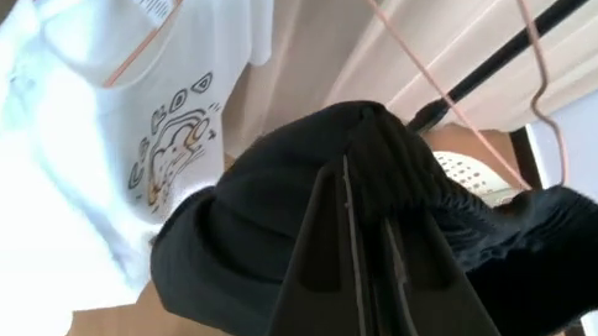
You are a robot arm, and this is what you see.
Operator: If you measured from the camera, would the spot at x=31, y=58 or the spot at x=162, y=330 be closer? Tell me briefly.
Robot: the spot at x=31, y=58
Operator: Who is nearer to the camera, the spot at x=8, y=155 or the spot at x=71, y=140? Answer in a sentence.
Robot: That would be the spot at x=8, y=155.
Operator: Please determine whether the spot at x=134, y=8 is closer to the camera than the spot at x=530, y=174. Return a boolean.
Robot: True
